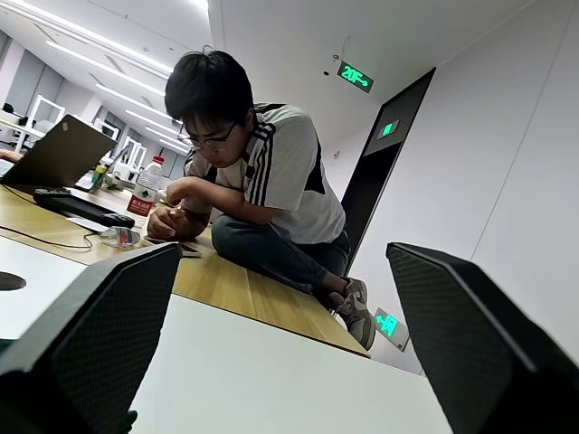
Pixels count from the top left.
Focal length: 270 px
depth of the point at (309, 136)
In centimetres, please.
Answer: 76.7
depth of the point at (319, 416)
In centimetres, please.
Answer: 27.9
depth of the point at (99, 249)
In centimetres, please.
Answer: 49.3
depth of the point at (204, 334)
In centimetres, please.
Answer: 34.1
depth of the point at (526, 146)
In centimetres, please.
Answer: 125.6
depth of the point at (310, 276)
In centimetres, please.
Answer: 84.0
